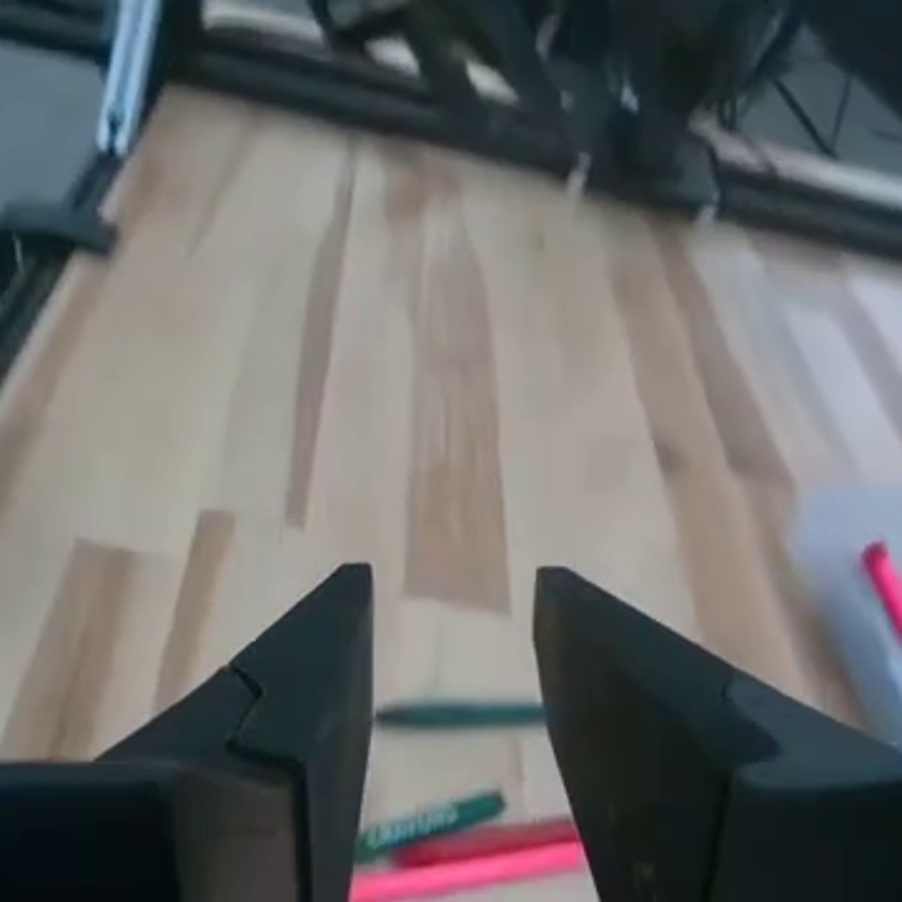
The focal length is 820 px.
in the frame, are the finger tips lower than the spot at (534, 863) No.
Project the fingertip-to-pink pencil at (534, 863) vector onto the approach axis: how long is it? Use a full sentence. Along where the gripper points, the separation between its tips and the pink pencil at (534, 863) is 107mm.
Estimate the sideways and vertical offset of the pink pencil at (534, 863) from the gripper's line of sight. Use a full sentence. For the TCP to aim directly at the pink pencil at (534, 863), the required in-plane correction is 41mm right and 163mm down.
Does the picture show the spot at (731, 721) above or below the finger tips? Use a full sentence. In the picture, the spot at (731, 721) is below the finger tips.
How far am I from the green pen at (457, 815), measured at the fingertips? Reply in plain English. Straight-line range from the fingertips to the green pen at (457, 815): 194mm.
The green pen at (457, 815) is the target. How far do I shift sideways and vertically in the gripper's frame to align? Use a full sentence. The sideways and vertical offset from the gripper's axis to the green pen at (457, 815) is 16mm right and 153mm down.
